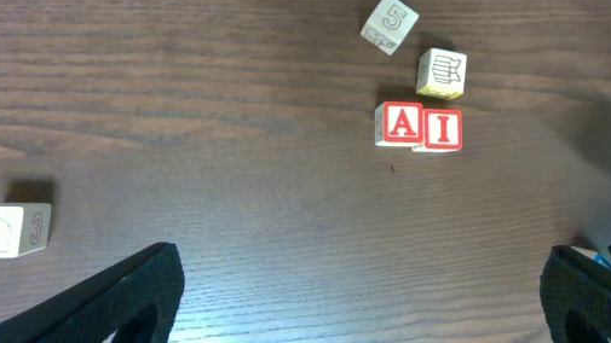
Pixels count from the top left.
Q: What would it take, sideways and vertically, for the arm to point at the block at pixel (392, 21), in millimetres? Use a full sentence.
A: The planar move that aligns the end effector with the block at pixel (392, 21) is 25 mm right and 14 mm up.
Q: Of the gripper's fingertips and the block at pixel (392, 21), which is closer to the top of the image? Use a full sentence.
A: The block at pixel (392, 21) is closer to the top edge than the gripper's fingertips.
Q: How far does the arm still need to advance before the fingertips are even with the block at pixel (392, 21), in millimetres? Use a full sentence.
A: To be level with the block at pixel (392, 21), the gripper must still advance 227 mm.
